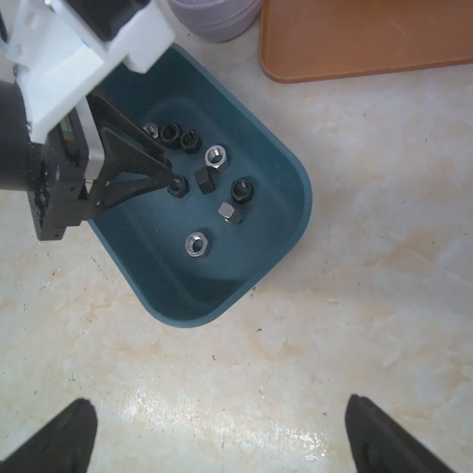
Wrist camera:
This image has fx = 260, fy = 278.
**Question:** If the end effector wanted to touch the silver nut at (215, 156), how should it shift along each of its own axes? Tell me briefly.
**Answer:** Shift 0.9 cm left, 4.6 cm up and 23.7 cm forward.

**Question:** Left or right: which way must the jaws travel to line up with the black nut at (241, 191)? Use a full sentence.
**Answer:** To line up with the black nut at (241, 191), the gripper must shift right.

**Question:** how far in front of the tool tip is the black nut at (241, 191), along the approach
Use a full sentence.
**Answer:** Only counting the approach direction, the black nut at (241, 191) is forward of the fingertip plane by 20.4 cm.

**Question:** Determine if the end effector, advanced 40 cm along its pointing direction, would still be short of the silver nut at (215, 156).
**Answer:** No

